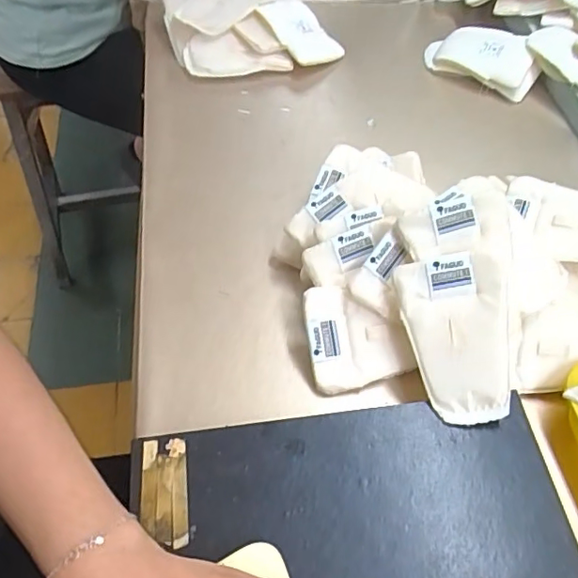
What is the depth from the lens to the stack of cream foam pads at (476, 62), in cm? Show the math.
Opposite edges: (428, 45), (533, 85)
Actual span parallel to the image plane: about 15.0 cm
Span in the image = sqrt((533 - 428)^2 + (85 - 45)^2) = 112 px
Focal length: about 550 px
Distance from the camera = focal length * actual span / span in the image = 550 * 15.0 / 112 = 73.7 cm
